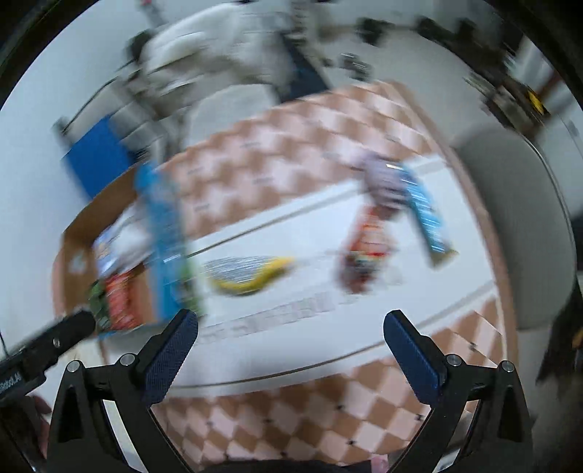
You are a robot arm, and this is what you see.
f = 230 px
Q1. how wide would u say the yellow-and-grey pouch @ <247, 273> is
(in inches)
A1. 2.3 in

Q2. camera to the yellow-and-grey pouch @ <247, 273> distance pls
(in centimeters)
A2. 33.9 cm

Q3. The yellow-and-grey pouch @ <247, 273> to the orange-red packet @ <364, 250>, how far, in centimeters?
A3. 17.5 cm

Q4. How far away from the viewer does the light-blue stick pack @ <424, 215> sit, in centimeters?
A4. 29.6 cm

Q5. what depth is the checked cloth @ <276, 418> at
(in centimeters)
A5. 29.7 cm

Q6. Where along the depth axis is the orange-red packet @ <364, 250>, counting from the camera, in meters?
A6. 0.279 m

